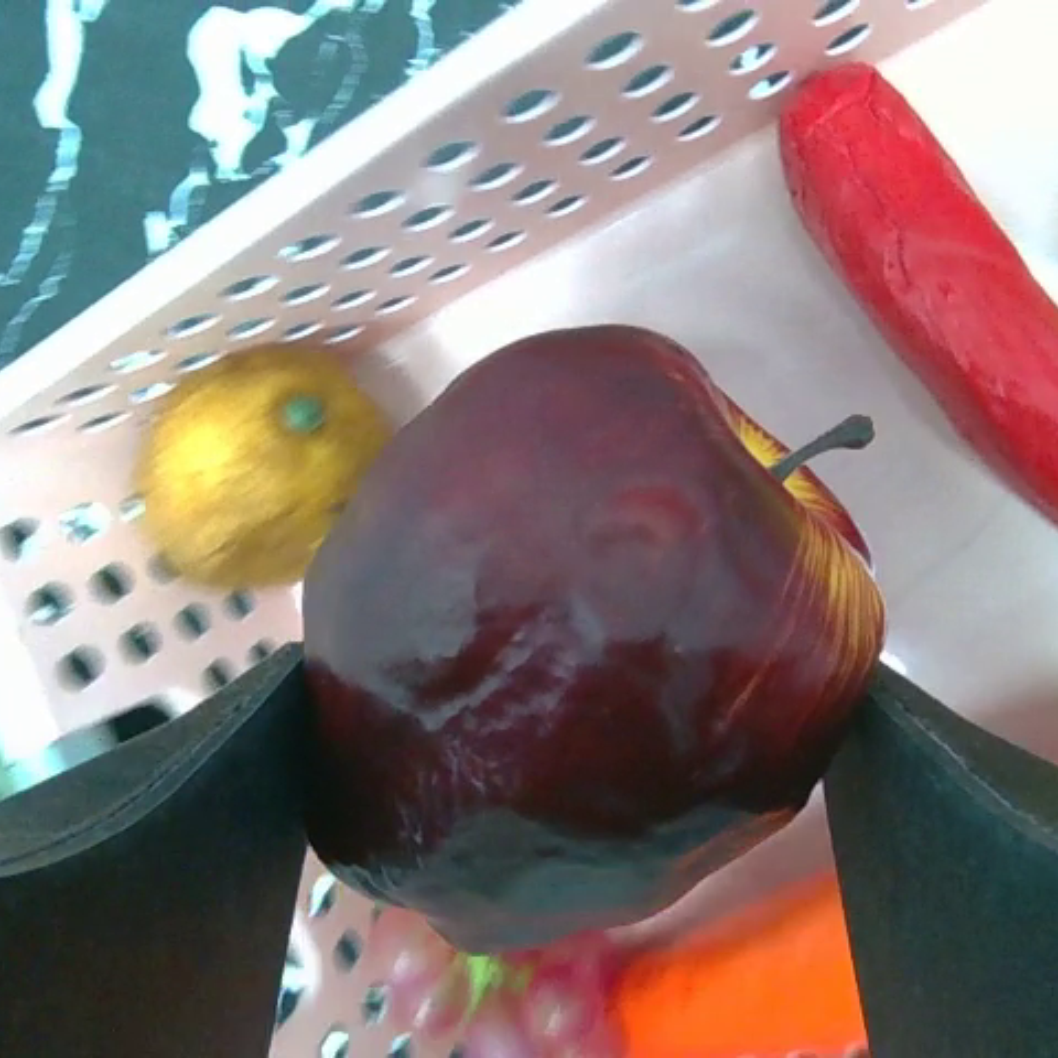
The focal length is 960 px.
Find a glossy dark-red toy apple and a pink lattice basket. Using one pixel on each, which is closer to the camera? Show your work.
Glossy dark-red toy apple: pixel (600, 552), depth ≈ 10.3 cm
Pink lattice basket: pixel (536, 113), depth ≈ 14.5 cm
Depths: 10.3 < 14.5
Closer: glossy dark-red toy apple
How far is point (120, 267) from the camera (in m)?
0.261
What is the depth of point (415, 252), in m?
0.182
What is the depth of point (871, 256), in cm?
16.1
